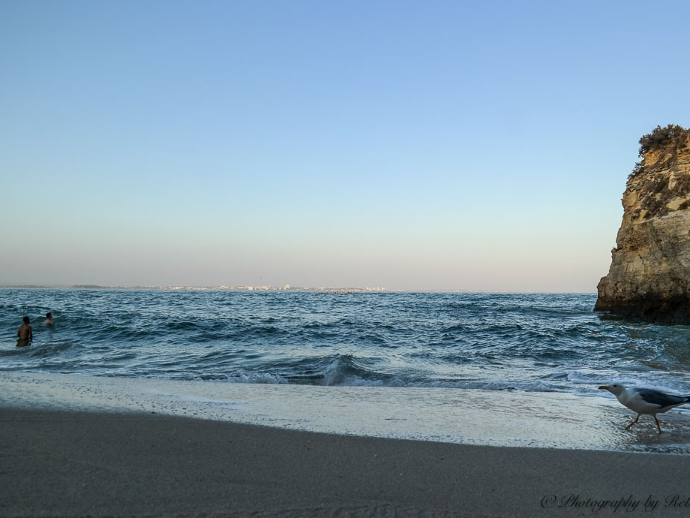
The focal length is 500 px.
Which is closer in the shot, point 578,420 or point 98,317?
point 578,420

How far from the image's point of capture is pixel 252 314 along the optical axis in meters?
27.3

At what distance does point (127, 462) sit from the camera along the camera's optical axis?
346 cm

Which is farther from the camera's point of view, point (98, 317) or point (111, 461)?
point (98, 317)

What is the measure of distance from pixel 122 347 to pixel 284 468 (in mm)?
11386

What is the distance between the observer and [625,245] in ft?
83.3

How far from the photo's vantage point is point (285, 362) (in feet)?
35.3

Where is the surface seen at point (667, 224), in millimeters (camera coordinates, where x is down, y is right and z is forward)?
(-1551, 14421, 22047)

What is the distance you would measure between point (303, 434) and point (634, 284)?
24.7 m

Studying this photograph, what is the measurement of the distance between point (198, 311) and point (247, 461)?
26889 mm

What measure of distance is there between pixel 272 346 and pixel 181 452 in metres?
10.1

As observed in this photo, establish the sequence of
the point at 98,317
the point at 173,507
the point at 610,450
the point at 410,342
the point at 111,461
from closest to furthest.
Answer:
the point at 173,507 < the point at 111,461 < the point at 610,450 < the point at 410,342 < the point at 98,317

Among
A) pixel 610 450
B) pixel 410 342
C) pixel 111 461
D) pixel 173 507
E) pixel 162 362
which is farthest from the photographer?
pixel 410 342

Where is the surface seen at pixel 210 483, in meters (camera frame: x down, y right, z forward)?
(1.38, -0.83, 3.10)

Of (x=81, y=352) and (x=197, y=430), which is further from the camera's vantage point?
(x=81, y=352)

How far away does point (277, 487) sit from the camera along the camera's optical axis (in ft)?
10.1

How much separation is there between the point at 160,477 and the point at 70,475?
1.76 ft

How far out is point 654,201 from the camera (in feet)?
77.4

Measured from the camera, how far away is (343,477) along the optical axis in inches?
131

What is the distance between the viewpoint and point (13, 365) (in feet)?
32.6

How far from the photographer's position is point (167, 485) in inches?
119

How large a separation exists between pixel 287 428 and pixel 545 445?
2328mm

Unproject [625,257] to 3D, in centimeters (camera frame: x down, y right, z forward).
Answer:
(-9, 1432, 2522)
